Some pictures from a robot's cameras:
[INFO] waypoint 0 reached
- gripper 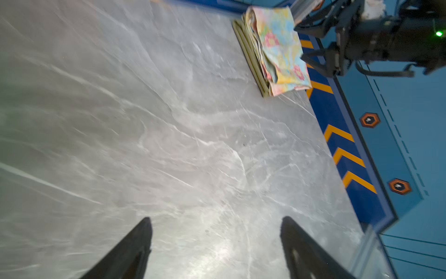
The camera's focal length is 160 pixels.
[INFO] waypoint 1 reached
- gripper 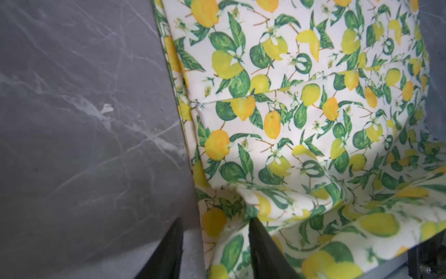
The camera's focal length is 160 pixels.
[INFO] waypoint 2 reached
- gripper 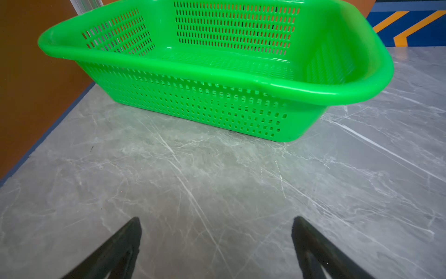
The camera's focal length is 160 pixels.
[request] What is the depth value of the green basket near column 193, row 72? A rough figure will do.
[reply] 12 centimetres.
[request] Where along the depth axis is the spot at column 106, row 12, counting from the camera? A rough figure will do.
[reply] 25 centimetres.
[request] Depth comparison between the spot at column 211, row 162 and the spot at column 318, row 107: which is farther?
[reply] The spot at column 211, row 162.
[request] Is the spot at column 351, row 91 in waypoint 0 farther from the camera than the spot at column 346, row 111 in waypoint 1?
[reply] Yes.
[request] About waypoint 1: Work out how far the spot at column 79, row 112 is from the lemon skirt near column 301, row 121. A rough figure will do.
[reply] 18 centimetres.
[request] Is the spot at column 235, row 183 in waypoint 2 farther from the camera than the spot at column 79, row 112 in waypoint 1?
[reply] Yes.
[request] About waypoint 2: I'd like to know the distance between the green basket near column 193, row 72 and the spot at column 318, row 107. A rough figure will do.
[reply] 10 centimetres.
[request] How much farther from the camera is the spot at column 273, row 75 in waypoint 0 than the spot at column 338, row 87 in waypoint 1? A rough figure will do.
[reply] 22 centimetres.
